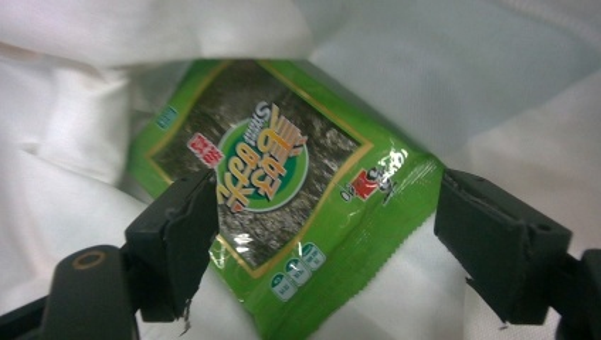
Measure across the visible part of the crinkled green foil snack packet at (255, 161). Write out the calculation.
Actual size ~ 14.4 cm
Edge pixels: (177, 89), (376, 273)
Size in pixels = sqrt((376 - 177)**2 + (273 - 89)**2) = 271 px
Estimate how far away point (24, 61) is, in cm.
15.8
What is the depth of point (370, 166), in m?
0.15
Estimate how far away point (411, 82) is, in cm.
13.9
